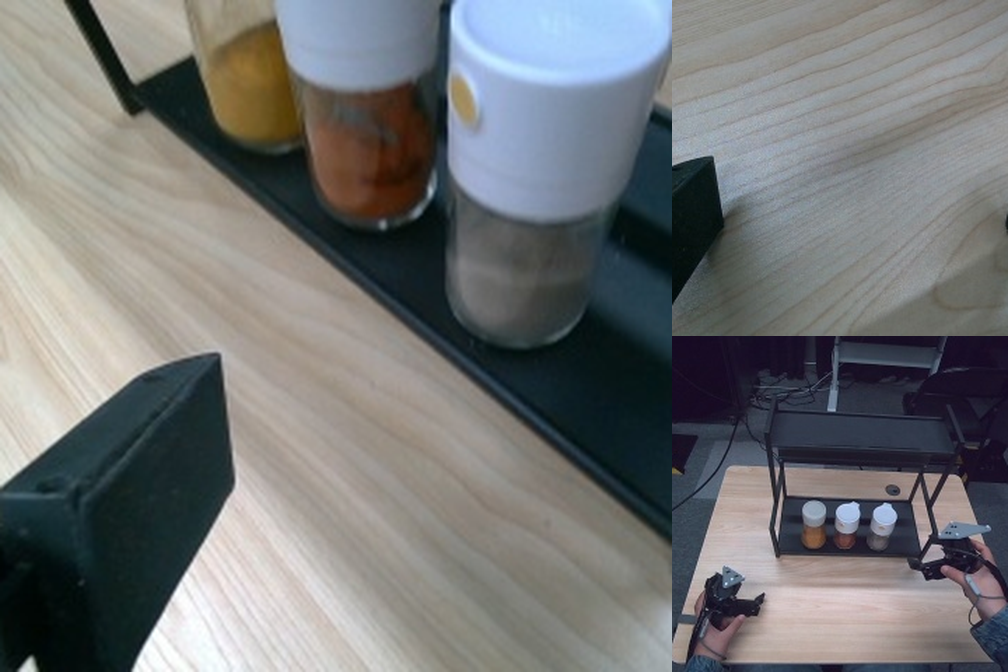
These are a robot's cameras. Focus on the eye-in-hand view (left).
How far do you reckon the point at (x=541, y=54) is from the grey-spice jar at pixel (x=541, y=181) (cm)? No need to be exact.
3 centimeters.
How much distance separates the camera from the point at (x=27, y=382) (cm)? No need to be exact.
30 centimeters.
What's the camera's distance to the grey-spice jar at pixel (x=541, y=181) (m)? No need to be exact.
0.17 meters.
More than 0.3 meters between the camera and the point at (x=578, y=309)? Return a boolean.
False
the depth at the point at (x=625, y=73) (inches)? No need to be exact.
6 inches.
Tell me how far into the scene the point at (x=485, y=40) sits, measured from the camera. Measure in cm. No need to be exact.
15 centimeters.
